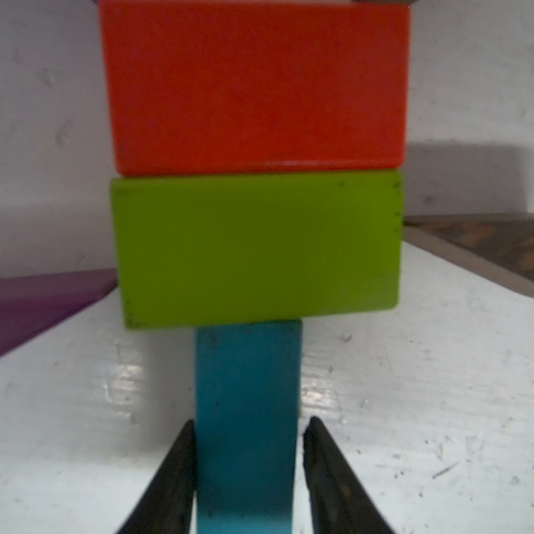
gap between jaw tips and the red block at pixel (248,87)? ~9.0 centimetres
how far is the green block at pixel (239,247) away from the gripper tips ~6.3 centimetres
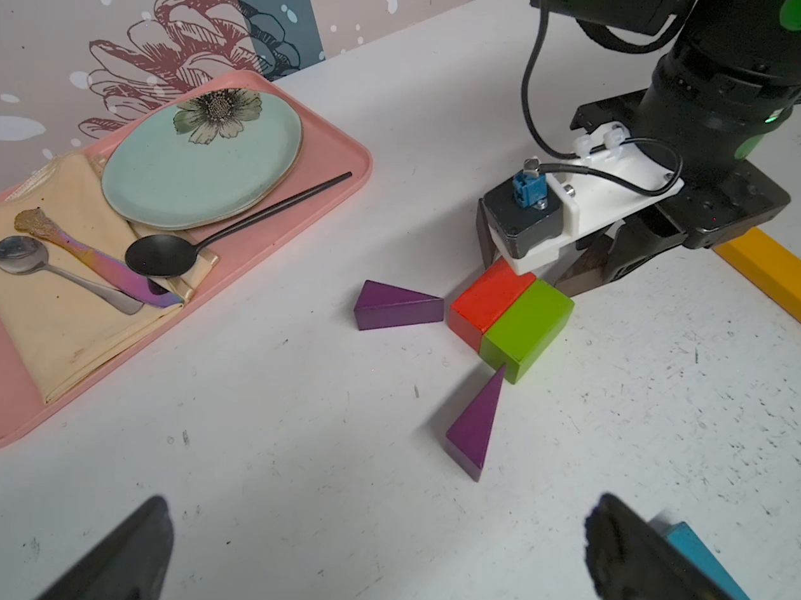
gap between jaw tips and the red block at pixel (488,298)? ~21.6 centimetres
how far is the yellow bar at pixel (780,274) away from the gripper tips ~35.1 centimetres
